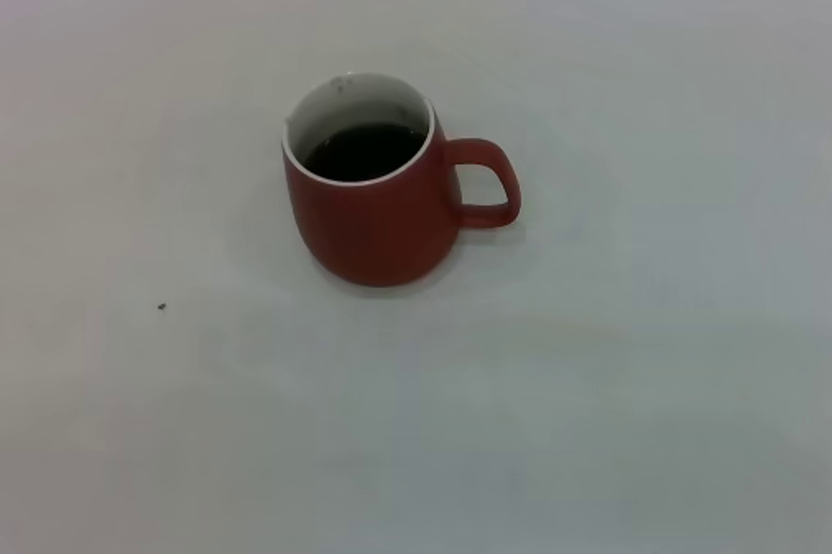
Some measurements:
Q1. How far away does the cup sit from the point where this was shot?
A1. 51.4 cm

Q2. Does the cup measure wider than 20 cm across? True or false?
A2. false

